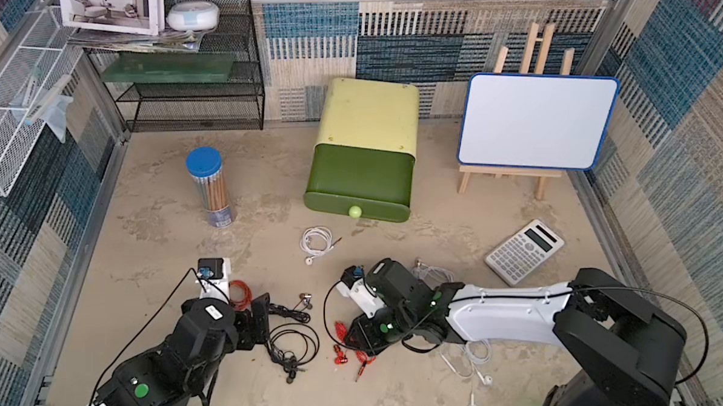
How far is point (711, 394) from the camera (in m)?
0.807
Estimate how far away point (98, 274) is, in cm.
96.5
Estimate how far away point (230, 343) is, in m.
0.585
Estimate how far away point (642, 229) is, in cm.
97.4
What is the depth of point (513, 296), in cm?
56.5
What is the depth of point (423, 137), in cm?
119.8
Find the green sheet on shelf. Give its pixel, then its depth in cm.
(131, 68), 100.2 cm
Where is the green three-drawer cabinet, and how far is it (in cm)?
(362, 163), 91.6 cm
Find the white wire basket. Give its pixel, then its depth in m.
(31, 94), 0.802 m
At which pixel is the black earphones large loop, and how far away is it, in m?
(290, 345), 0.867 m
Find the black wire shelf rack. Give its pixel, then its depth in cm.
(205, 72), 95.5 cm
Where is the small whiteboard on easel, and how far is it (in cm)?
(540, 123), 95.6 cm
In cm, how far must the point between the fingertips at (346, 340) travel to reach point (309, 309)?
9.5
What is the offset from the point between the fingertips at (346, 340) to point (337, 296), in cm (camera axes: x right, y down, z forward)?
-1.9, -9.3, -3.1
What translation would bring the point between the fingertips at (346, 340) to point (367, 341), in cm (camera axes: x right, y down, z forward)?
3.0, -3.6, -9.7
